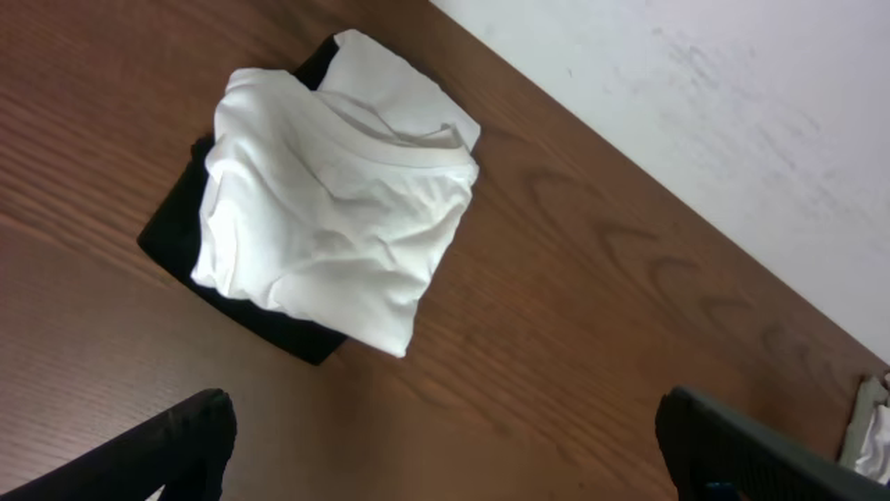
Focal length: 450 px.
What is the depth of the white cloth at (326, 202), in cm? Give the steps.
Physical size ≈ 21.9 cm
Endpoints: (288, 315), (380, 48)
Size in pixels = sqrt((380 - 288)^2 + (315 - 48)^2) = 282 px
Depth = focal length * physical size / size in pixels = 450 * 21.9 / 282 = 34.9 cm
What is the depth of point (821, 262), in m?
0.582
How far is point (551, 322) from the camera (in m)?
0.483
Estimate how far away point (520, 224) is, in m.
0.477
